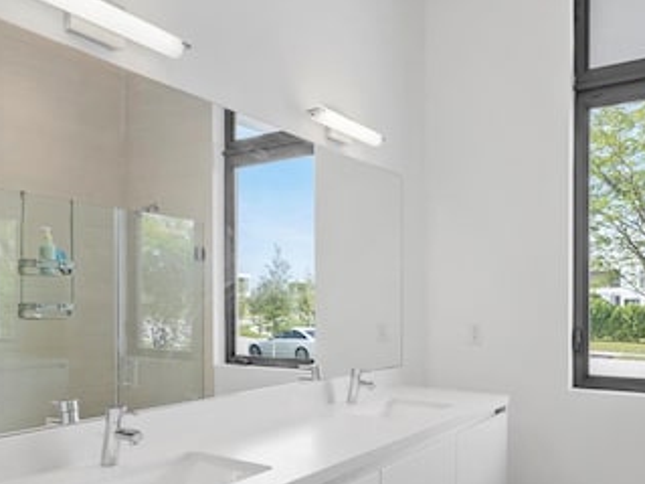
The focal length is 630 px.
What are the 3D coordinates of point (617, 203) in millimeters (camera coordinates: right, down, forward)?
(1337, -166, 2823)

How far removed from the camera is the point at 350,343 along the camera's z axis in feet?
8.62

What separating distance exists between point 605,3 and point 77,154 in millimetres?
2510

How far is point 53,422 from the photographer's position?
149 cm

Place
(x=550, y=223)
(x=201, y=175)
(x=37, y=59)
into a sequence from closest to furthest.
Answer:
1. (x=37, y=59)
2. (x=201, y=175)
3. (x=550, y=223)

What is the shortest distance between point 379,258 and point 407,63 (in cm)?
101

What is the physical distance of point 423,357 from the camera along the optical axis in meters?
3.15

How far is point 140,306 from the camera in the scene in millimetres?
1741

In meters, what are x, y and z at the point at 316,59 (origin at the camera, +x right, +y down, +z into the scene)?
(-0.02, -0.70, 2.55)

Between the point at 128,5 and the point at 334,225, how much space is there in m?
1.14

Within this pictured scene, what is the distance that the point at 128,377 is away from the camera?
5.48ft

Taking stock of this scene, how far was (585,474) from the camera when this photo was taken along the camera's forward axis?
8.73 ft

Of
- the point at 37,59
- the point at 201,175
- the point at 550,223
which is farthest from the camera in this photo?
the point at 550,223

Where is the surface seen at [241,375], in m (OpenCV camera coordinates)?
(-0.27, 0.45, 2.04)

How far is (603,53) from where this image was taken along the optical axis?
2958mm

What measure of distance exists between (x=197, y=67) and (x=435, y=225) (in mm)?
1617

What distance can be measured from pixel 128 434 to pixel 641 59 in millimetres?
2641

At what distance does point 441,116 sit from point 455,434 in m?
1.69

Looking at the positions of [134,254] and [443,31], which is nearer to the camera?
[134,254]

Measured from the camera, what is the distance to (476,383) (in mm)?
2983

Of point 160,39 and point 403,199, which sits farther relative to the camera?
point 403,199

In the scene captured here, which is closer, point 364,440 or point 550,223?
point 364,440

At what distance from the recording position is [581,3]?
3.03 meters
